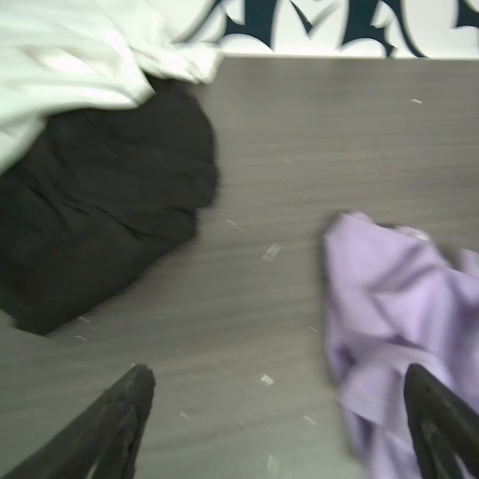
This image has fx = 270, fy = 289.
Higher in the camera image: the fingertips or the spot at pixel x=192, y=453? the fingertips
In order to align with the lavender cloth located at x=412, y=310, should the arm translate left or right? right
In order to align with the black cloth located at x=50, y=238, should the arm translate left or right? left
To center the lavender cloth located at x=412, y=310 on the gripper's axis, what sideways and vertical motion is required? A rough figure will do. right: 5 inches; down: 3 inches
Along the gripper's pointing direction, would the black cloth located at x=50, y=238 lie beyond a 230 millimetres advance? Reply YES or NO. NO
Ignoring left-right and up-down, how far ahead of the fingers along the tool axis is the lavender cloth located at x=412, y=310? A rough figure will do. 4 inches
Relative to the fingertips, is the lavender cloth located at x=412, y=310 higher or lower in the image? higher
